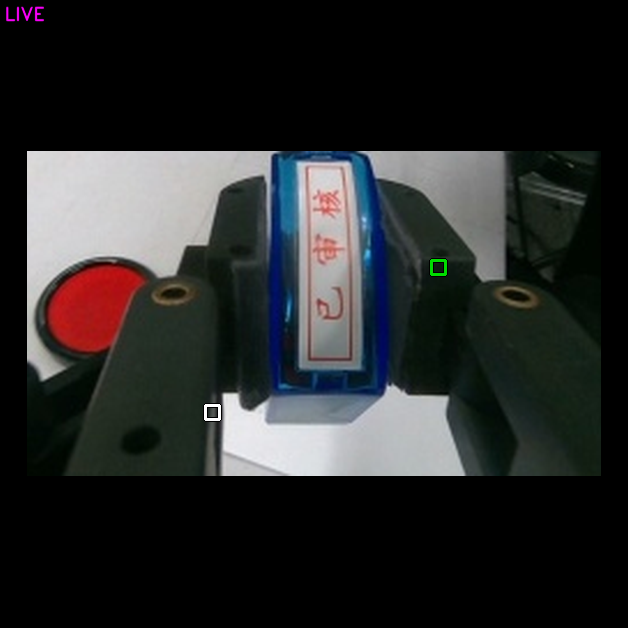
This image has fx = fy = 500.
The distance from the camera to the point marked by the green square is 8.5 cm.
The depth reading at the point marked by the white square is 5.9 cm.
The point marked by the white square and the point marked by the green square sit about 4.6 cm from each other.
